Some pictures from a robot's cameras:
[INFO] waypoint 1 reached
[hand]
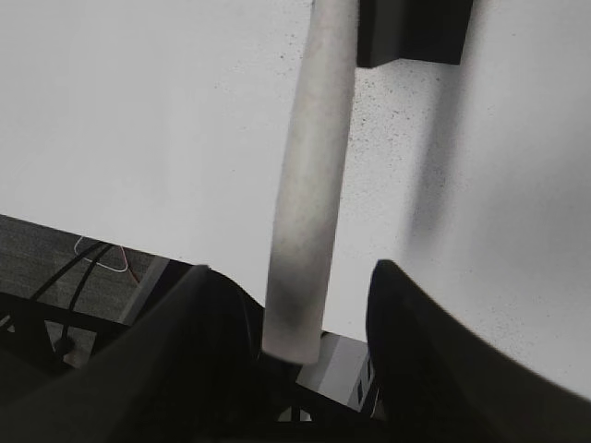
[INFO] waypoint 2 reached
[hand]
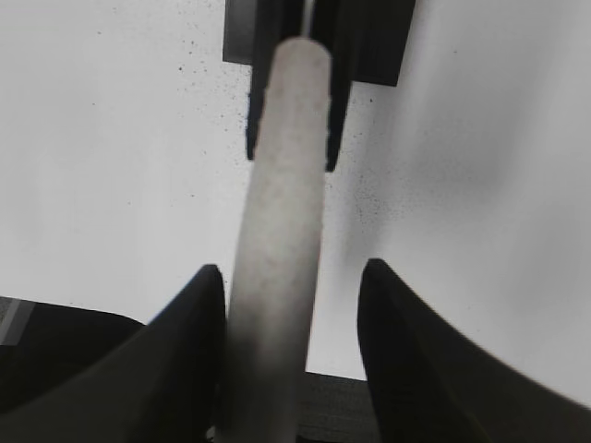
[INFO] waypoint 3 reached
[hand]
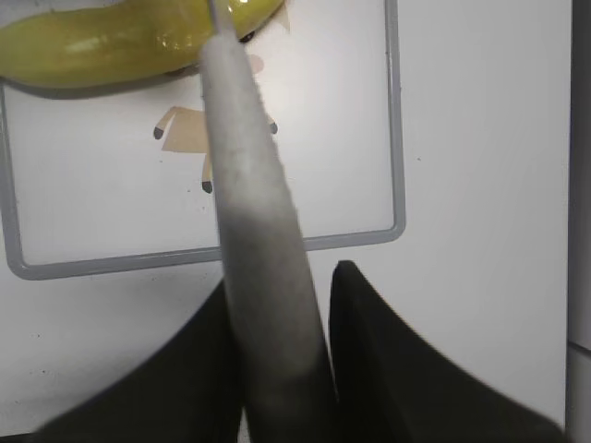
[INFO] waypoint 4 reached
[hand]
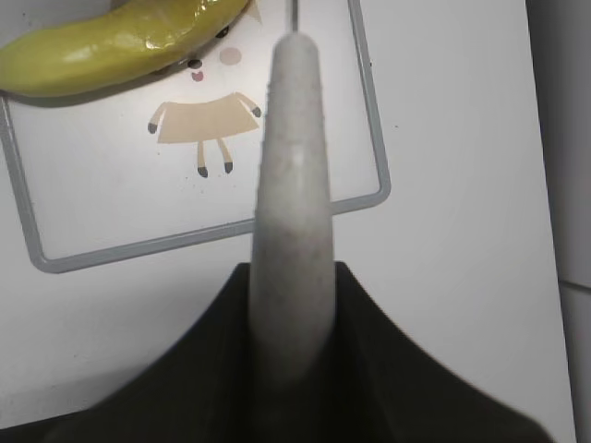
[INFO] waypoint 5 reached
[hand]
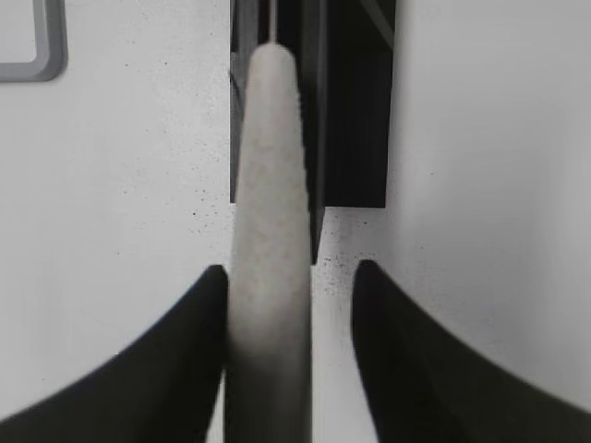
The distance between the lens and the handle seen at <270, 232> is 8.7 centimeters.
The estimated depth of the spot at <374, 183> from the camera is 22.3 centimeters.
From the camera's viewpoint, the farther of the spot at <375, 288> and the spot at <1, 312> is the spot at <1, 312>.
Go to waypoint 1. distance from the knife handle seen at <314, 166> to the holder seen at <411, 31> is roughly 14.9 centimeters
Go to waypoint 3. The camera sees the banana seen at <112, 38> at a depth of 21.2 centimeters.
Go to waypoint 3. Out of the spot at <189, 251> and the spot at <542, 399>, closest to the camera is the spot at <189, 251>.
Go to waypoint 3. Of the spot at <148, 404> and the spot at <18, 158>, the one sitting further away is the spot at <18, 158>.
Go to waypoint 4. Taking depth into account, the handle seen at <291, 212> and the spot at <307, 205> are 0.4 centimeters apart.
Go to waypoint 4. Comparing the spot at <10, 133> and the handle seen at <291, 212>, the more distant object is the spot at <10, 133>.
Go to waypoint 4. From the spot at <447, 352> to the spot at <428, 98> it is 17.4 centimeters.
